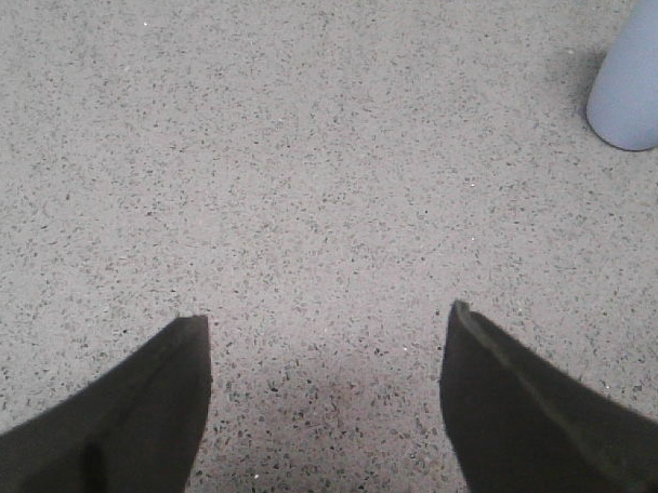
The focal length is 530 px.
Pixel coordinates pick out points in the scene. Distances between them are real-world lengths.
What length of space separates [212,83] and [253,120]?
0.042 m

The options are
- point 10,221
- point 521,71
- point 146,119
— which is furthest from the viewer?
point 521,71

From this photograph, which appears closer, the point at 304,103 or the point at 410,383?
the point at 410,383

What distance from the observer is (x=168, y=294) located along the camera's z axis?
0.289 metres

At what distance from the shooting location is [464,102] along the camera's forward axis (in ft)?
1.205

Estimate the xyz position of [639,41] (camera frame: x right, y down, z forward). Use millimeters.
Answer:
(175, -116, 298)

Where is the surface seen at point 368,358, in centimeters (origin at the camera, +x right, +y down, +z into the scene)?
(2.1, 5.9, 28.2)

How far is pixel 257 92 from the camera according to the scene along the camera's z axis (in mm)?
357

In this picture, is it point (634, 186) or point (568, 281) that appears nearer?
point (568, 281)

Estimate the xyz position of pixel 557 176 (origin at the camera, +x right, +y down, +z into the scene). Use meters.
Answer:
(0.148, -0.045, 0.344)

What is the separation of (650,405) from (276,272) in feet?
0.685

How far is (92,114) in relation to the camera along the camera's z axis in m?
0.339

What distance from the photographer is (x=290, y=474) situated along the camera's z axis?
0.254m

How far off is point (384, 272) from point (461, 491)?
115 mm

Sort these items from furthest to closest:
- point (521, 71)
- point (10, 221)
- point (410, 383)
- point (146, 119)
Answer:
1. point (521, 71)
2. point (146, 119)
3. point (10, 221)
4. point (410, 383)

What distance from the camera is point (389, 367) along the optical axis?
28.0cm

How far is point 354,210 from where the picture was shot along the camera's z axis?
32.1cm

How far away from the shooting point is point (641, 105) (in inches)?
12.56

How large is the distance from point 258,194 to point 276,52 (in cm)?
12.0

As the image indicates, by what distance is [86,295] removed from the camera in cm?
28.5

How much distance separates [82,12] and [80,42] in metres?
0.031

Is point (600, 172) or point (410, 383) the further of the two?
point (600, 172)

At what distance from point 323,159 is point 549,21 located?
22.6 centimetres
